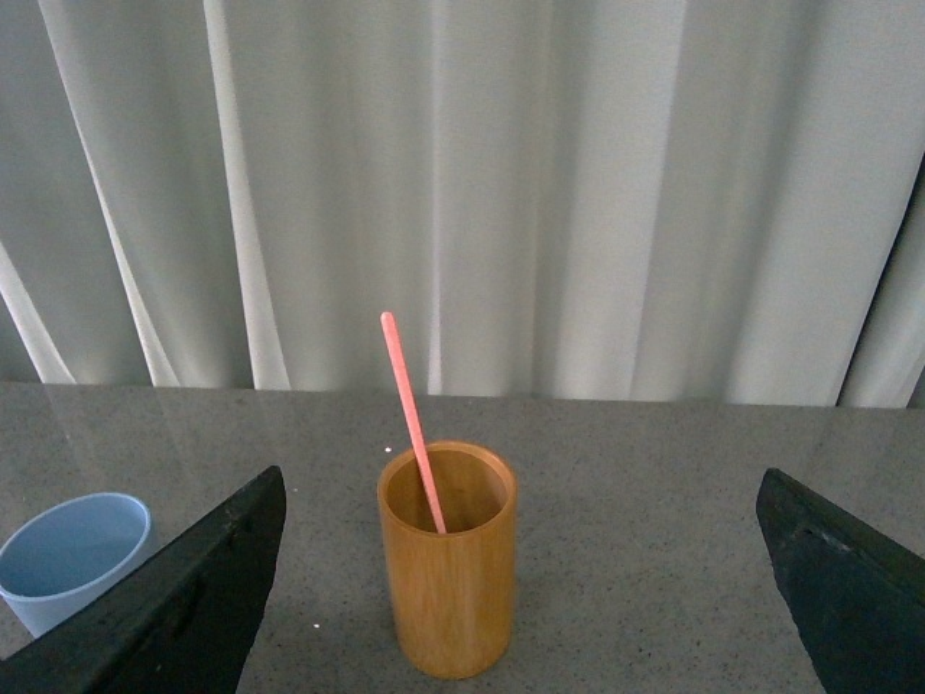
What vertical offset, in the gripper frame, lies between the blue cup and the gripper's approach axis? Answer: Approximately 0.223 m down.
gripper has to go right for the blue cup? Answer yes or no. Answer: no
